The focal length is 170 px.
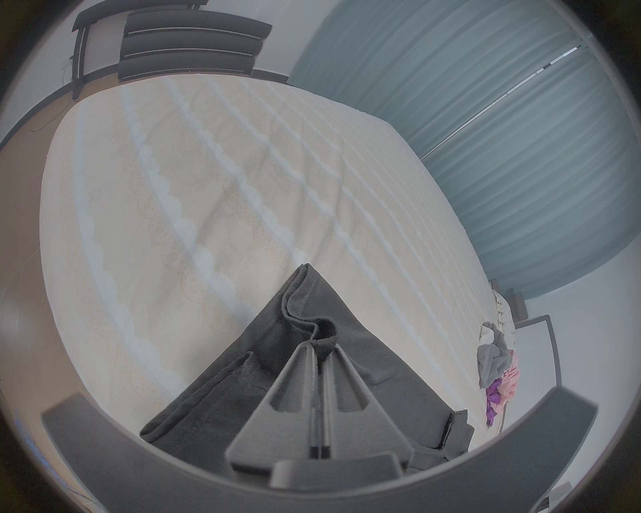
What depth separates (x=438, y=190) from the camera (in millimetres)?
858

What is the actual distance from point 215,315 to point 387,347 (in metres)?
0.184

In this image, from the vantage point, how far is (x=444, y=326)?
11.86 inches

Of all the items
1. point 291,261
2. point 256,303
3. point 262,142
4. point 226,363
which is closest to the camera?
point 226,363

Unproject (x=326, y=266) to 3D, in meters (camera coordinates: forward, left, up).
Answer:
(0.191, -0.007, -0.010)

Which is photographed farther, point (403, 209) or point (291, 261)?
point (403, 209)

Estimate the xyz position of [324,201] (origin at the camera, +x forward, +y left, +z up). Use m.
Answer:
(0.227, -0.005, 0.074)

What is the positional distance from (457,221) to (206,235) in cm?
120.9

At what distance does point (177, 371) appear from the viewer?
0.277ft

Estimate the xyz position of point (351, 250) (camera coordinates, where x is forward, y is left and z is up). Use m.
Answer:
(0.224, -0.041, 0.008)

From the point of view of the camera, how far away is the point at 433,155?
3.565 ft

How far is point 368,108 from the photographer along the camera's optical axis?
1.177 metres

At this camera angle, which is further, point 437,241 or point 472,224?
point 472,224

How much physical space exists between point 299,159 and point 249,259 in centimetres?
17.7

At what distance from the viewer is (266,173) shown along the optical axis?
19.2 cm

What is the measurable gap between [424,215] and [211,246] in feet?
1.733

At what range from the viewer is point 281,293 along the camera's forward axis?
149mm

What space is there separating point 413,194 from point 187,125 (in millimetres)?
557

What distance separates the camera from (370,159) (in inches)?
15.57

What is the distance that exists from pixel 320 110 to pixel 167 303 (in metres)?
0.527

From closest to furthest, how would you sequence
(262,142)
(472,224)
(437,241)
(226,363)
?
1. (226,363)
2. (262,142)
3. (437,241)
4. (472,224)

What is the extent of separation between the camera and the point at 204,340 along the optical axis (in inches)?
4.11

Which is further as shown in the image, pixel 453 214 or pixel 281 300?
pixel 453 214
